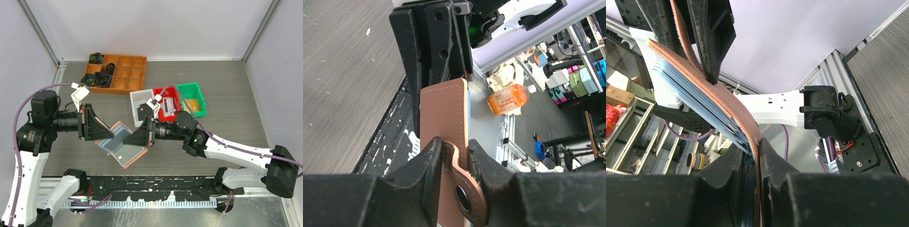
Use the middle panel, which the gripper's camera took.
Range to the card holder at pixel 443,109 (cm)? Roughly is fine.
14

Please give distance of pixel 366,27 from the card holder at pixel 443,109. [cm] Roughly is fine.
55

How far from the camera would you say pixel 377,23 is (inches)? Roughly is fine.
24

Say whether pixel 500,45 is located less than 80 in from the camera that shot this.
Yes.

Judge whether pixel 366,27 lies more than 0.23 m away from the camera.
Yes.

